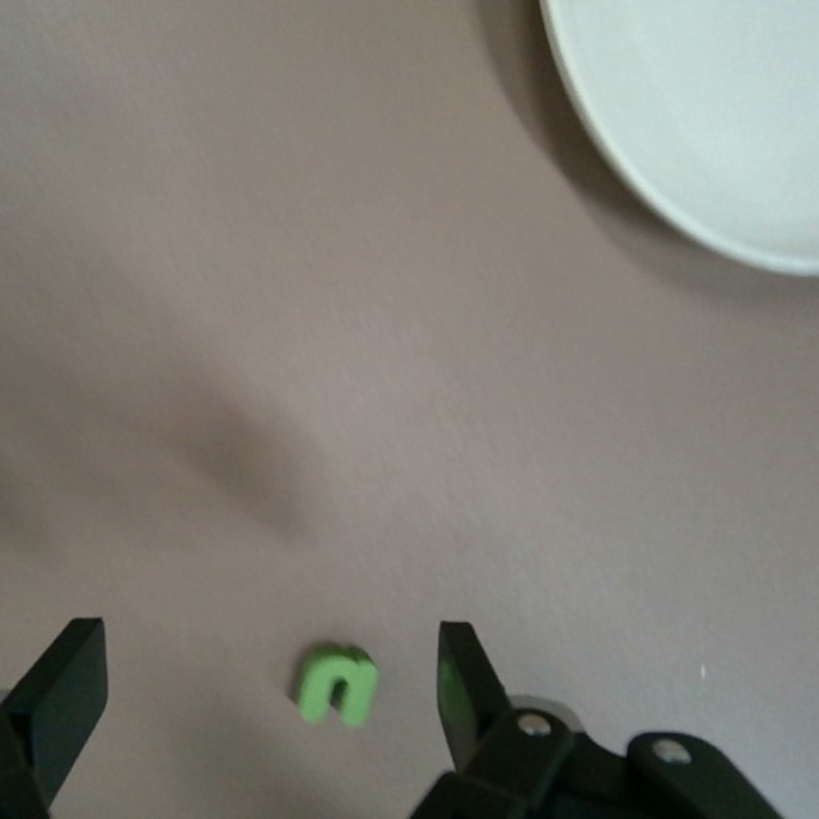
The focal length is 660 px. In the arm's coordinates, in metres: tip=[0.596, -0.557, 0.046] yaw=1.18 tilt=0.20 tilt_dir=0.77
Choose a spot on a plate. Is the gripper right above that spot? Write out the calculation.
Plate: pixel (714, 101)
Going straight down, the gripper lands at: (250, 582)
Error right in the image ≈ 0.150 m
Error up in the image ≈ 0.148 m
Image right, in the arm's axes = (cos(yaw), sin(yaw)) = (cos(1.18), sin(1.18)) = (0.381, 0.925)
Image up, in the arm's axes = (-sin(yaw), cos(yaw)) = (-0.925, 0.381)
Move = error right · image right + error up · image up = 0.150 · (0.381, 0.925) + 0.148 · (-0.925, 0.381) = (-0.080, 0.195) m
Target = tip + move = (0.596, -0.557) + (-0.080, 0.195) = (0.516, -0.362) m
Length of the move = √((-0.080)² + 0.195²) = 0.211 m
Lined up (within 0.02 m)? 0.211 ≥ 0.02, so no
